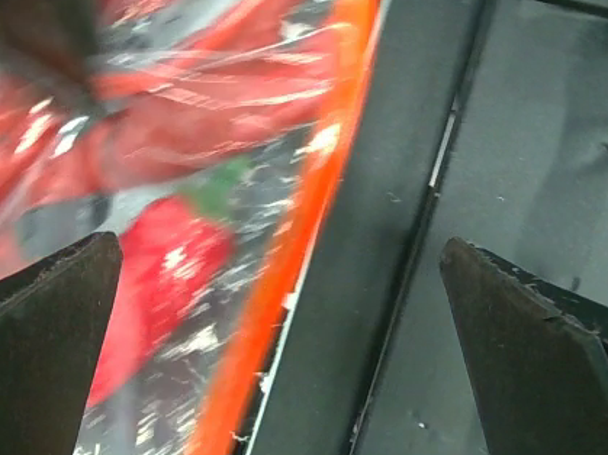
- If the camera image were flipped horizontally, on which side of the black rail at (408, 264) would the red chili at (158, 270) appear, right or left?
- Right.
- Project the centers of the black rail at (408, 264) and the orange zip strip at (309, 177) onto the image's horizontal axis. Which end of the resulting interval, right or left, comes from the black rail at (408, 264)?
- Right.
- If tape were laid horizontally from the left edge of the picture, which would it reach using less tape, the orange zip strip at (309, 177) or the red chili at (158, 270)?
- The red chili.
